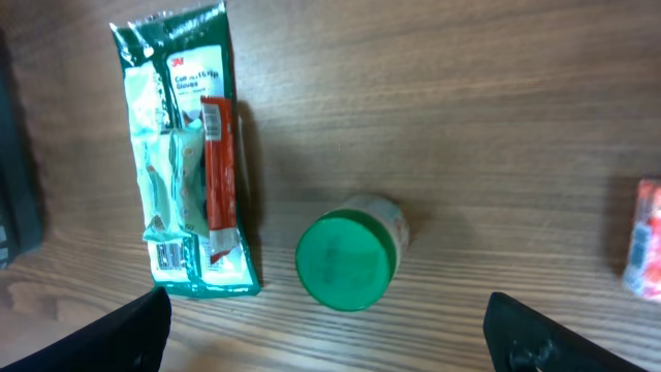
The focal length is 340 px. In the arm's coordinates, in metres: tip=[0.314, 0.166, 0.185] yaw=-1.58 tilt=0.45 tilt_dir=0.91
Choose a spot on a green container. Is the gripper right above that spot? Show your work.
Green container: at (354, 243)
Where the gripper would land: (413, 192)
Error right in the picture ≈ -0.025 m
Error up in the picture ≈ -0.021 m
Picture right, in the arm's axes = (cos(yaw), sin(yaw)) = (cos(-1.58), sin(-1.58)) = (-0.009, -1.000)
Picture up, in the arm's axes = (-sin(yaw), cos(yaw)) = (1.000, -0.009)
Move = error right × picture right + error up × picture up = -0.025 × (-0.009, -1.000) + (-0.021) × (1.000, -0.009) = (-0.021, 0.025) m
Target = tip + move = (0.314, 0.166) + (-0.021, 0.025) = (0.293, 0.191) m
Distance to move = √((-0.021)² + 0.025²) = 0.033 m
Lined up (within 0.02 m)? 0.033 ≥ 0.02, so no
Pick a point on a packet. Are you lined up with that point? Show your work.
Packet: at (172, 45)
Where the gripper would land: (413, 192)
Error right in the picture ≈ -0.234 m
Error up in the picture ≈ 0.131 m
Picture right, in the arm's axes = (cos(yaw), sin(yaw)) = (cos(-1.58), sin(-1.58)) = (-0.009, -1.000)
Picture up, in the arm's axes = (-sin(yaw), cos(yaw)) = (1.000, -0.009)
Move = error right × picture right + error up × picture up = -0.234 × (-0.009, -1.000) + 0.131 × (1.000, -0.009) = (0.133, 0.233) m
Target = tip + move = (0.314, 0.166) + (0.133, 0.233) = (0.447, 0.399) m
Distance to move = √(0.133² + 0.233²) = 0.268 m
Lined up (within 0.02 m)? 0.268 ≥ 0.02, so no
